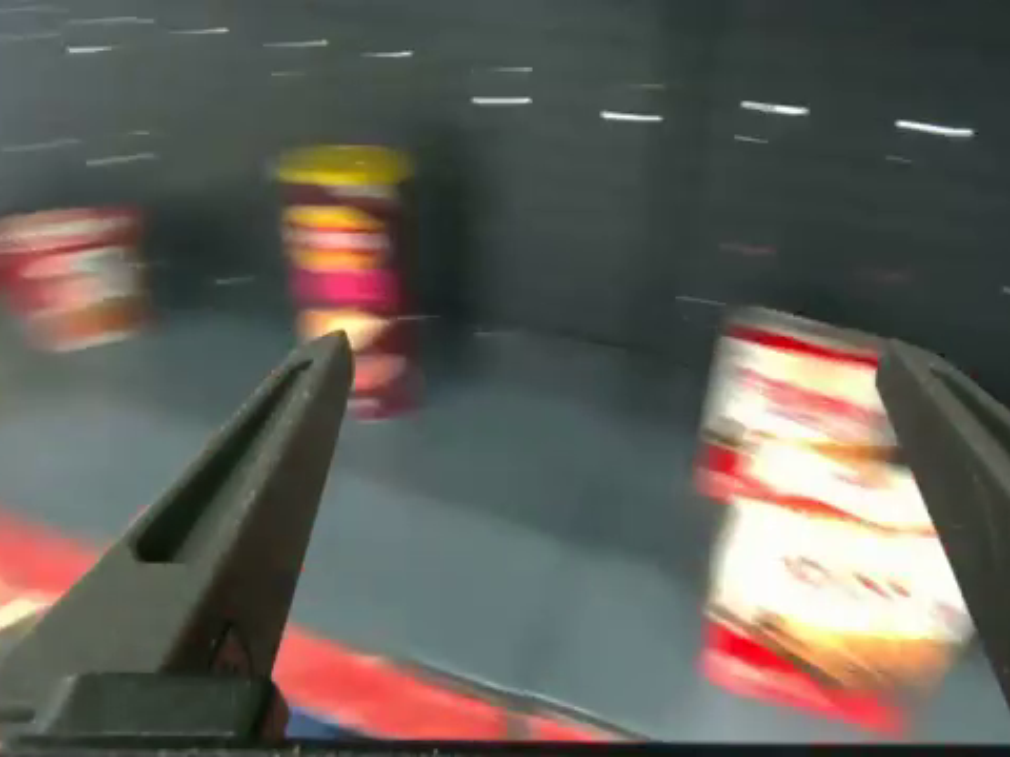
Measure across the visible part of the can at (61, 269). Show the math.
Physical size ≈ 12.7 cm
Edges: (58, 211), (66, 350)
Size in pixels = √((66 - 58)² + (350 - 211)²) = 139 px
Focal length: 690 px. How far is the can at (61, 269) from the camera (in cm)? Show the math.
Distance = focal length · physical size / size in pixels = 690 · 12.7 / 139 = 63.0 cm
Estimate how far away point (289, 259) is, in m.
0.667
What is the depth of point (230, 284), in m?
0.712
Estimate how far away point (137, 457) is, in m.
0.520
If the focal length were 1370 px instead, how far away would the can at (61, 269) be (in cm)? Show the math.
Distance = focal length · physical size / size in pixels = 1370 · 12.7 / 139 = 125.2 cm
